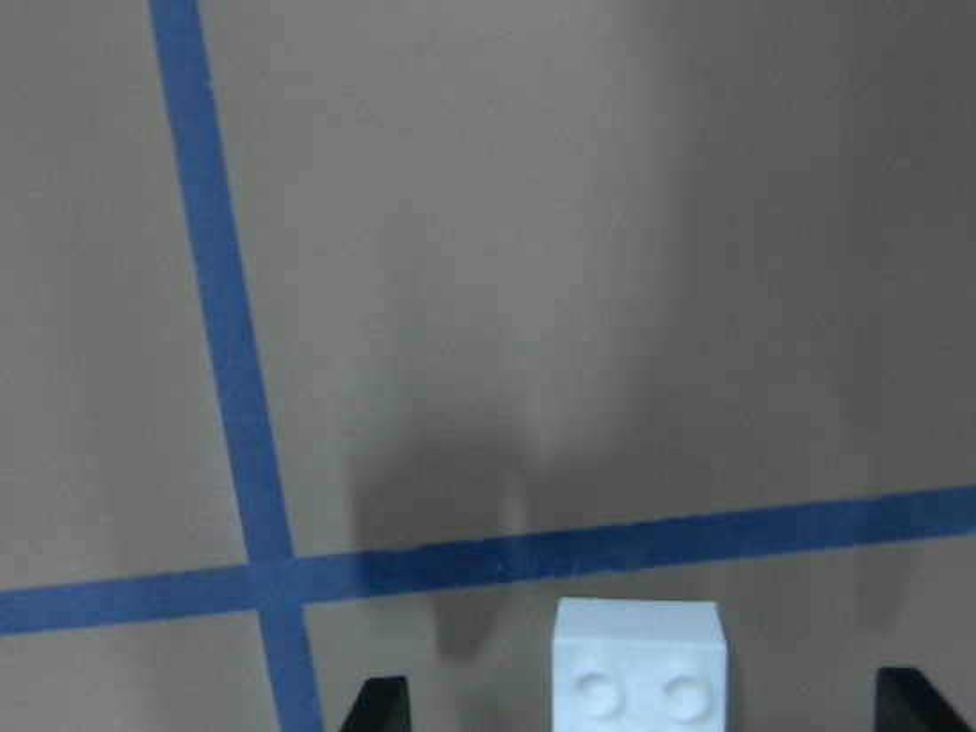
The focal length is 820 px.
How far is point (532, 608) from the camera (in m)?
0.172
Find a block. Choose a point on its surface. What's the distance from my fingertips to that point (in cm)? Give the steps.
Where the fingertips would meet: pixel (637, 696), depth ≈ 16.0 cm
Block: pixel (640, 727), depth ≈ 15.2 cm
Forward = object depth - fingertip depth = 15.2 - 16.0 = -0.8 cm
Right of the fingertips ≈ 0.0 cm
Down from the fingertips ≈ 0.3 cm
Straight-line distance = sqrt(forward^2 + right^2 + down^2) = sqrt((-0.8)^2 + 0.0^2 + 0.3^2) = 0.9 cm
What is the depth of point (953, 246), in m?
0.158
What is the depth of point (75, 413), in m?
0.171
